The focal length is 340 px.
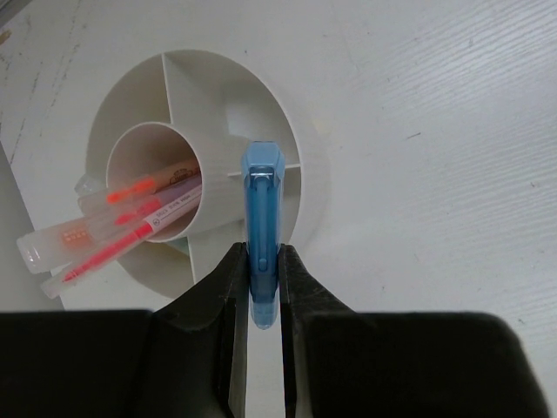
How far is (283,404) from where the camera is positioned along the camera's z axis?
0.301 metres

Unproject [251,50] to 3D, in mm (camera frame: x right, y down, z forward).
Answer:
(-23, -131, 271)

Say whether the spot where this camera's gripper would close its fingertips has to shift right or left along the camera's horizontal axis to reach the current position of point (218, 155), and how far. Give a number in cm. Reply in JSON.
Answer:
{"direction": "left", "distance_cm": 2.7}

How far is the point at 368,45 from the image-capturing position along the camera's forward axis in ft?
0.795

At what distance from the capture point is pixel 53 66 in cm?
34.0

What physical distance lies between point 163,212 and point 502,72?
229mm

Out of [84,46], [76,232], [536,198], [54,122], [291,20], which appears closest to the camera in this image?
[76,232]

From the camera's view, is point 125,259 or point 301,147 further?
point 125,259

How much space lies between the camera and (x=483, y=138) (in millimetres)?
226

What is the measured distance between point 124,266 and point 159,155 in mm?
78

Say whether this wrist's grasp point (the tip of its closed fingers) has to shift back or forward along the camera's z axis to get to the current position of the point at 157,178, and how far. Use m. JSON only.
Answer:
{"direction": "forward", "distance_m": 0.044}

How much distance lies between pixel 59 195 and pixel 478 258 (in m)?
0.396

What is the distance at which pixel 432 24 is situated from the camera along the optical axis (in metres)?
0.228

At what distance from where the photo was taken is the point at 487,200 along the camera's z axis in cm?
23.0

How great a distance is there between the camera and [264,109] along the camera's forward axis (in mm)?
262

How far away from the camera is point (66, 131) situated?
0.345 m

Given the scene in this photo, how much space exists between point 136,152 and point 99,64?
0.645ft

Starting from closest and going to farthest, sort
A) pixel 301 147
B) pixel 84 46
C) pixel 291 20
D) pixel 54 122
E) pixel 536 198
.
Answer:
pixel 301 147 < pixel 536 198 < pixel 291 20 < pixel 84 46 < pixel 54 122

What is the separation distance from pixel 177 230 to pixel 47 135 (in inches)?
10.63

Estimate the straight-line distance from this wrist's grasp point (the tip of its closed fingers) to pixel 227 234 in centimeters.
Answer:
8.1

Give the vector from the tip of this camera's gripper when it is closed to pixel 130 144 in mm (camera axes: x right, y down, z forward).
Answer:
(-74, -53, 32)

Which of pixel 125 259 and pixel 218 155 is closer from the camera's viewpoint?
pixel 218 155

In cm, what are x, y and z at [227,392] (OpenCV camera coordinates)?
(-1.2, 4.0, 7.5)

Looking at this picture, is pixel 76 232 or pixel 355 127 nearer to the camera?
pixel 76 232

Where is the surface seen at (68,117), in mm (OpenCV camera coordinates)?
(-216, -98, 342)

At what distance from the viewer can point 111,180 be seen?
18.3cm

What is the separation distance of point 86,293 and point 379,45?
1.206 feet
